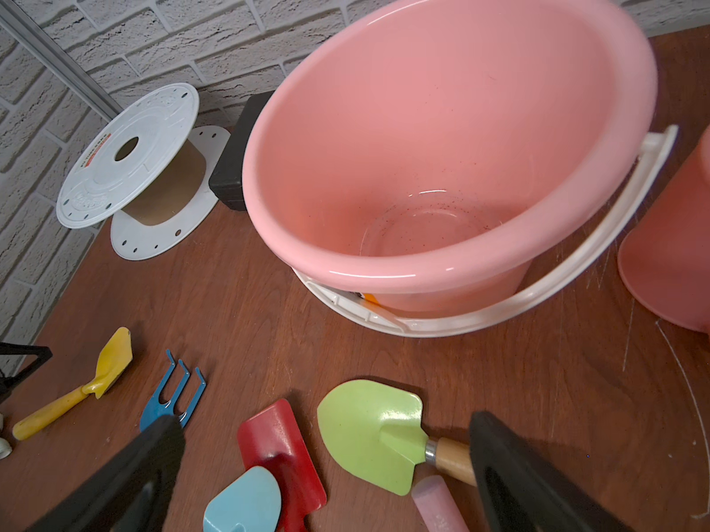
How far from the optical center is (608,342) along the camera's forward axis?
0.250 m

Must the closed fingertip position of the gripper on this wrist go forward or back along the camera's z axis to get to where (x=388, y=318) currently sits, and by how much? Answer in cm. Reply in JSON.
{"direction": "forward", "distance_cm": 10.2}

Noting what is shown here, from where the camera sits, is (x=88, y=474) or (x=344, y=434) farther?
(x=88, y=474)

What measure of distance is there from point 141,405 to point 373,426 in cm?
31.7

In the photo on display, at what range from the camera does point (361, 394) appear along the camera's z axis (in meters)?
0.285

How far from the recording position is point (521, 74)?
0.201 metres

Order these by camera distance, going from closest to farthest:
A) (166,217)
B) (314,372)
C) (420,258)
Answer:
(420,258), (314,372), (166,217)

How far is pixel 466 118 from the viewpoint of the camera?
0.248 metres

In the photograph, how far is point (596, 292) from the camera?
0.266 metres

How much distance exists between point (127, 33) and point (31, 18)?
19.8 cm

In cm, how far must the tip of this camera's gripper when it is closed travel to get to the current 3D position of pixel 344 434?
20.5

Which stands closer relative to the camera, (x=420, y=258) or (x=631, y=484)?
(x=420, y=258)

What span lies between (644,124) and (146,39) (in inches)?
26.63

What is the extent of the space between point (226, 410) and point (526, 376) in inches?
11.96

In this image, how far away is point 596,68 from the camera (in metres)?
0.149

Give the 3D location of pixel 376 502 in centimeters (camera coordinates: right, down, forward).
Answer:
(1.6, 18.3, 25.3)

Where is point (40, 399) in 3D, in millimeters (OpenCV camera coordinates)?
(-515, 204, 443)

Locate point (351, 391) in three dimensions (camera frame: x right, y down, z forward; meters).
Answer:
(-0.005, 0.112, 0.289)

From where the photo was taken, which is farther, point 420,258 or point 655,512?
point 655,512

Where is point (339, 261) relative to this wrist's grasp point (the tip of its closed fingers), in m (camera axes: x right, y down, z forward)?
(0.001, -0.052, 0.042)

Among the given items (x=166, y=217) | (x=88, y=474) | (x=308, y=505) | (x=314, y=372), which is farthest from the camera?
(x=166, y=217)

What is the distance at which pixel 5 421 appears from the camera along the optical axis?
1.470ft

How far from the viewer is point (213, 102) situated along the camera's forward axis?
55.8cm

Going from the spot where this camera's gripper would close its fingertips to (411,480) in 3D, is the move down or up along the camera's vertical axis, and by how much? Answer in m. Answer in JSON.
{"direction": "down", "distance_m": 0.109}

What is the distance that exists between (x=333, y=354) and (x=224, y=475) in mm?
163

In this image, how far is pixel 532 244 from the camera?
117 mm

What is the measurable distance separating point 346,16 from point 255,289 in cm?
39.4
